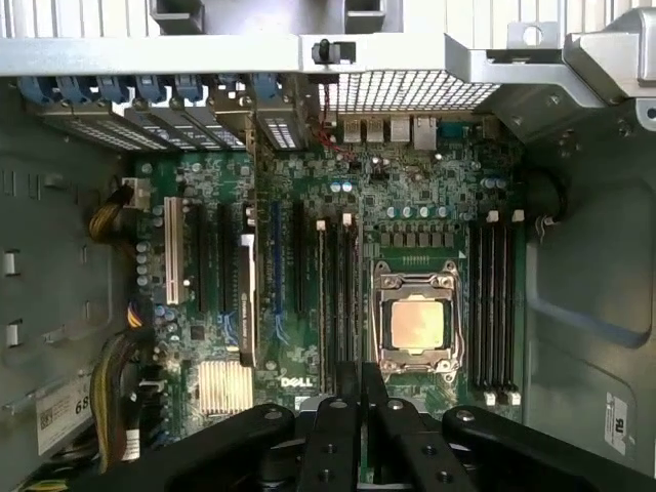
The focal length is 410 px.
[INFO] the ram at [355, 330] depth: 33.2 cm
[INFO] shallower of pixel [48, 268] and the CPU at [419, 324]: Pixel [48, 268]
[INFO] pixel [290, 136] camera depth: 28.3 cm
[INFO] larger camera distance pixel [600, 416] or pixel [157, 269]: Pixel [157, 269]
[INFO] pixel [481, 473] camera distance: 9.5 cm
[INFO] Euclidean distance the ram at [355, 330] to pixel [481, 473]: 23.8 cm
